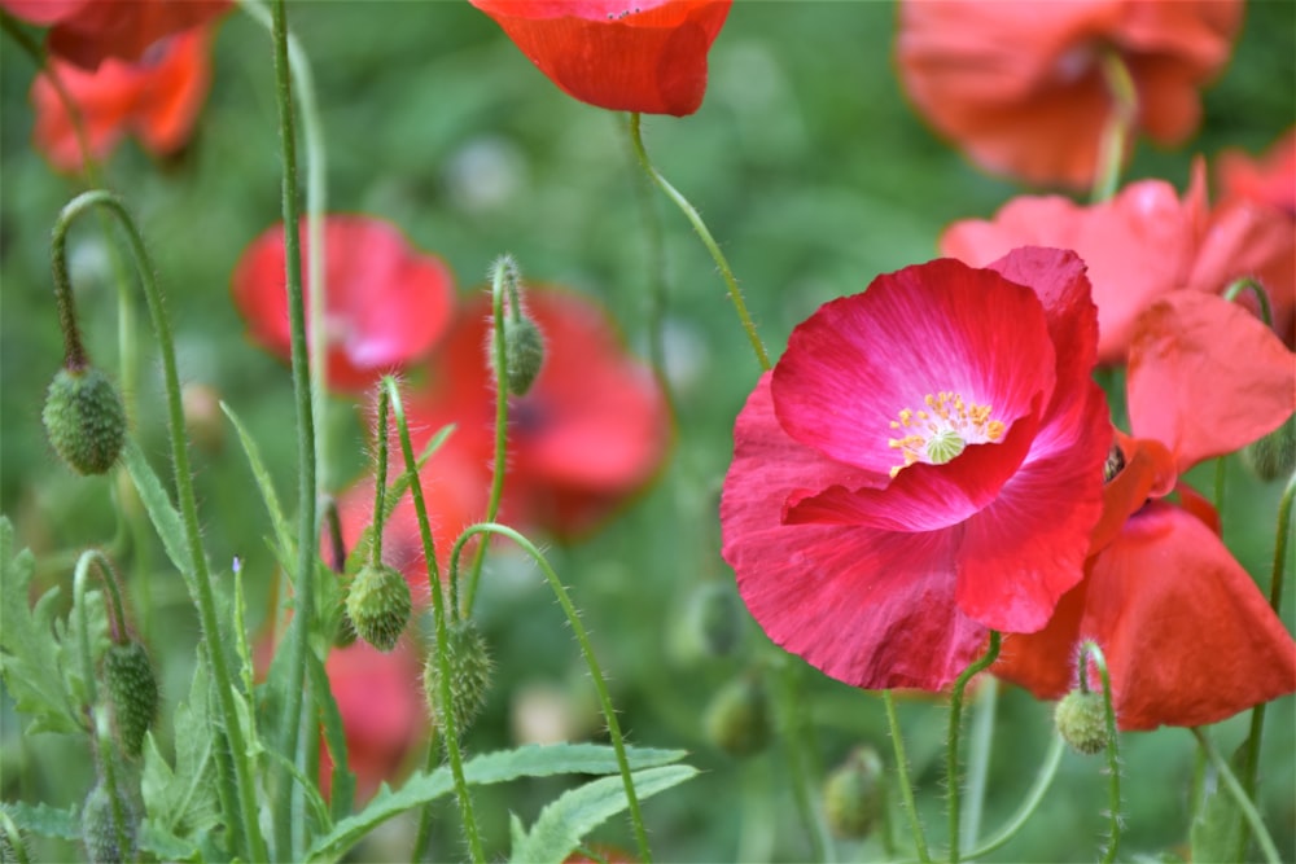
Estimate the camera's range to the red poppy flower at (923,470).
(A) 43.9 cm
(B) 63.8 cm
A
Estimate the camera's range to the green leaf at (158,508).
(A) 14.5 cm
(B) 89.5 cm
(C) 48.8 cm
(D) 26.6 cm
C
Estimate the camera's range to the green stem at (703,236).
(A) 70.2 cm
(B) 48.4 cm
B
Estimate the camera's range to the green seed pod at (460,675).
(A) 47.8 cm
(B) 222.5 cm
(C) 22.2 cm
(D) 103.1 cm
A
Estimate the camera's range to the green plant stalk at (499,468).
(A) 11.9 cm
(B) 24.6 cm
(C) 104.2 cm
(D) 50.6 cm
D
Estimate the camera's range to point (1071,496).
(A) 89.9 cm
(B) 44.2 cm
B
